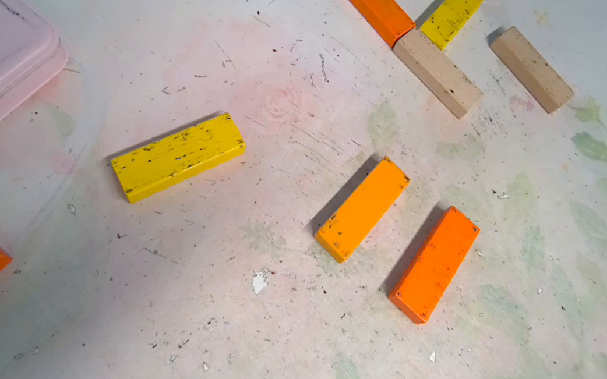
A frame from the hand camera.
Prompt: Compute the depth of pixel (155, 92) in camera coordinates.
Response: 303 mm

Prompt: What depth does the camera see pixel (356, 59) at?
Response: 353 mm

Prompt: the depth at pixel (487, 288)?
Response: 311 mm

Prompt: Estimate the camera's range to pixel (570, 196).
Response: 357 mm

Prompt: Has pixel (492, 6) got more than 790 mm of space between it and the camera? Yes or no?
Response: no

Prompt: Can you tell how far pixel (263, 73) is from the camera?
Response: 328 mm

Prompt: From where this photo was taken, how far away is pixel (197, 211)?
Response: 282 mm

Prompt: What's the spatial distance between pixel (155, 92) and pixel (492, 6)?
Response: 358 mm

